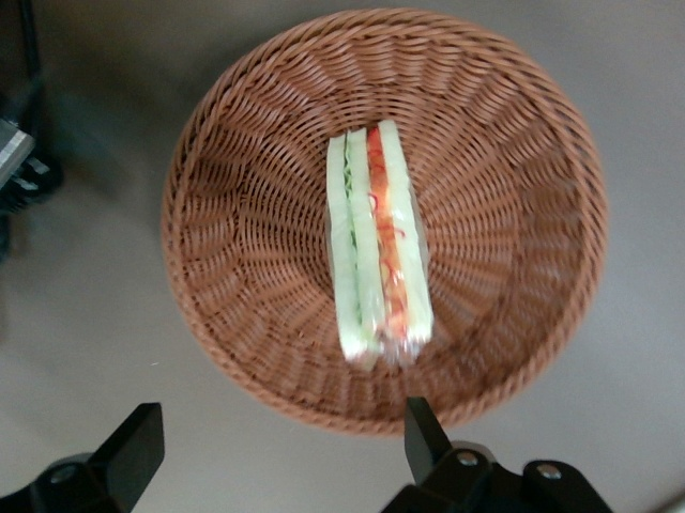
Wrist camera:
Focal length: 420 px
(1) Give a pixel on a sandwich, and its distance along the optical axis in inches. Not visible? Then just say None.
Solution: (376, 241), 9.1 in
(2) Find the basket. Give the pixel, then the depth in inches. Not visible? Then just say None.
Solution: (236, 192), 12.2 in
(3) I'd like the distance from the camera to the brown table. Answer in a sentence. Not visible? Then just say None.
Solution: None
